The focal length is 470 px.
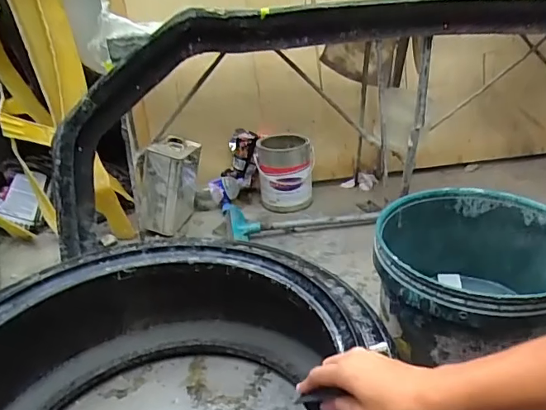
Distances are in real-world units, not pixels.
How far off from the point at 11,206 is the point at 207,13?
0.839m

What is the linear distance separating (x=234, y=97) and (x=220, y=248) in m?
0.683

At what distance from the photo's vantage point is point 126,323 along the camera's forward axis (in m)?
0.985

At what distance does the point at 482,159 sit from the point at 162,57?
3.881 ft

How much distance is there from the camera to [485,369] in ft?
1.214

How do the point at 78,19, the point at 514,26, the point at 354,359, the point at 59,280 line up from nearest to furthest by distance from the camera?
the point at 354,359 < the point at 59,280 < the point at 514,26 < the point at 78,19

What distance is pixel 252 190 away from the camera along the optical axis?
1567 mm

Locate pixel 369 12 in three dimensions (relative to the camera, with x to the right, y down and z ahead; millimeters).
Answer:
(223, -439, 1085)

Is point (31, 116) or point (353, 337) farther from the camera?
point (31, 116)

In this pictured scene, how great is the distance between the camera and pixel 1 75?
57.82 inches

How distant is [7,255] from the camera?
1387mm

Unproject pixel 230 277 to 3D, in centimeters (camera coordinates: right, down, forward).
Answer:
(-7.4, 12.8, 82.6)

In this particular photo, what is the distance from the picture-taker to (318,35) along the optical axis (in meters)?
1.133

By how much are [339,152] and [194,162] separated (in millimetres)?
482

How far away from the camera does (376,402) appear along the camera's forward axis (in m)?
0.405

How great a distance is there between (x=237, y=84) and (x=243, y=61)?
117mm

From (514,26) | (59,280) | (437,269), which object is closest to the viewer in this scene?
(59,280)

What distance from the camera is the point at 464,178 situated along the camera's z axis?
1659mm

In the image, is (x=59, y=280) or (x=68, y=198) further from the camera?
(x=68, y=198)

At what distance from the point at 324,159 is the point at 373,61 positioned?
1.161 ft

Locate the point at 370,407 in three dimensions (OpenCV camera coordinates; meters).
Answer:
(0.088, 0.182, 0.409)

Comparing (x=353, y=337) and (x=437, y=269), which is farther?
(x=437, y=269)

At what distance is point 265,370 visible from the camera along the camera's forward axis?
89.5 cm
